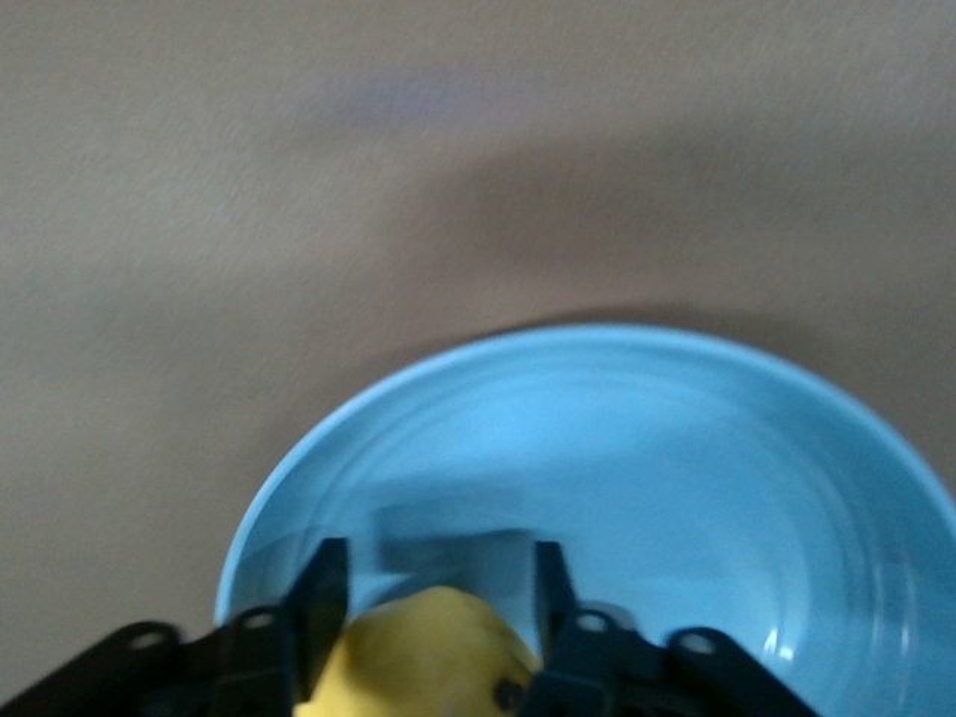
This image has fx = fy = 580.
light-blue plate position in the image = (672, 463)
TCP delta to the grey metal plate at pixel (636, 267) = no grey metal plate in view
